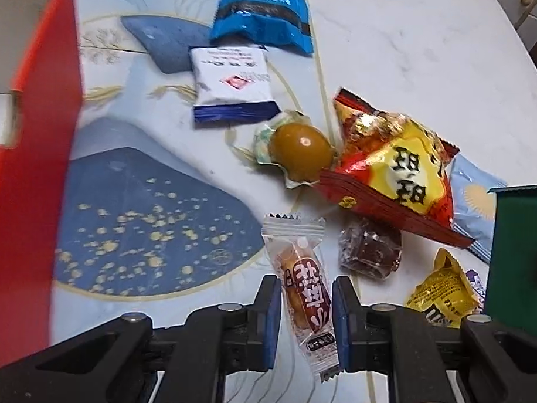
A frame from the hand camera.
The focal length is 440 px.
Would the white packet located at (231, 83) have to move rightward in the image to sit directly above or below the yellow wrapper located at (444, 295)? yes
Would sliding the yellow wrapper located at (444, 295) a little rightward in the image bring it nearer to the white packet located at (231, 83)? no
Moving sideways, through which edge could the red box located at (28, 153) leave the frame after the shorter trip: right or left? left
